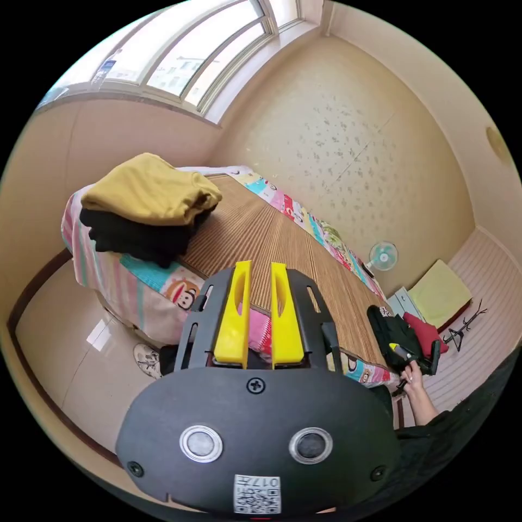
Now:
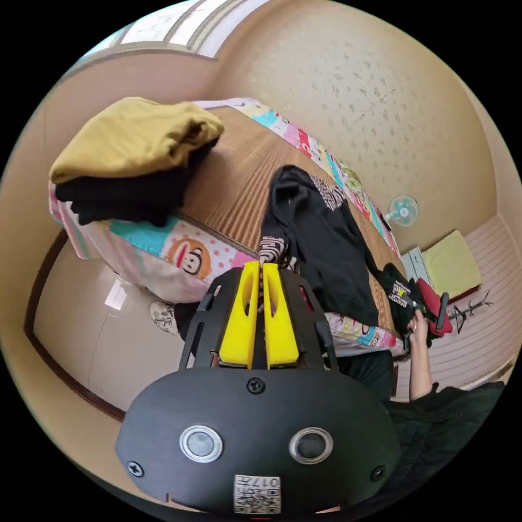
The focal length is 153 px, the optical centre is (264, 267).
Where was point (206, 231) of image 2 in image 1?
[201, 276]
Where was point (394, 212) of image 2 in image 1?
[374, 259]
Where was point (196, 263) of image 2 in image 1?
[190, 300]
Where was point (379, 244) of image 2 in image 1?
[361, 290]
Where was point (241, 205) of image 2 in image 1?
[230, 259]
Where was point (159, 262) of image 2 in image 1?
[157, 297]
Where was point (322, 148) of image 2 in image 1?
[305, 210]
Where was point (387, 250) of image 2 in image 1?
[370, 294]
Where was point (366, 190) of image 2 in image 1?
[346, 243]
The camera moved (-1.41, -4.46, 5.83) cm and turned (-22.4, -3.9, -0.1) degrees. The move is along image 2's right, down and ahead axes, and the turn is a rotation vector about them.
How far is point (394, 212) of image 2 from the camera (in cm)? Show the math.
In image 1: (374, 259)
Lens distortion: too large to triangulate
Depth by eye ≈ 152.6 cm
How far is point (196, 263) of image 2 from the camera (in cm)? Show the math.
In image 1: (190, 300)
Lens distortion: too large to triangulate
Depth by eye ≈ 27.0 cm
